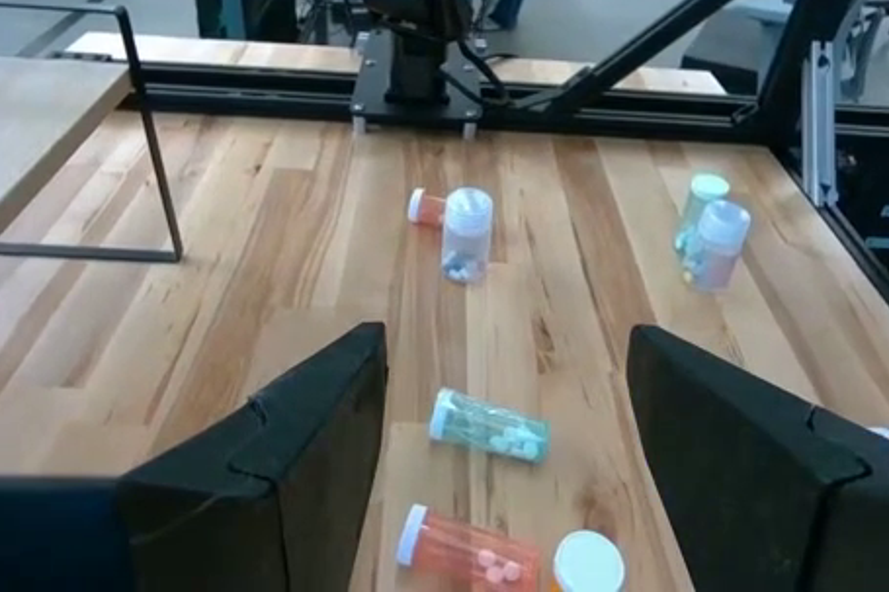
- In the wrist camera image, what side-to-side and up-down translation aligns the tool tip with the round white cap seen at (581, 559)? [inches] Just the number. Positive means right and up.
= 1.8, -7.4
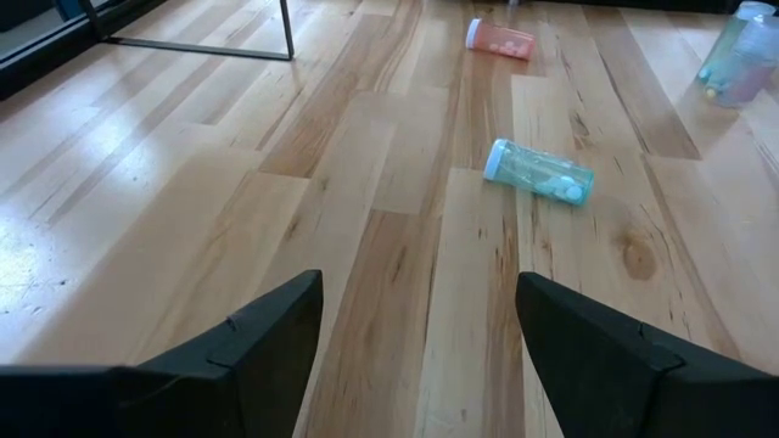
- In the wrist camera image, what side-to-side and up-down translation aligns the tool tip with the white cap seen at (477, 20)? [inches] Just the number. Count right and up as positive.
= 2.8, 4.3
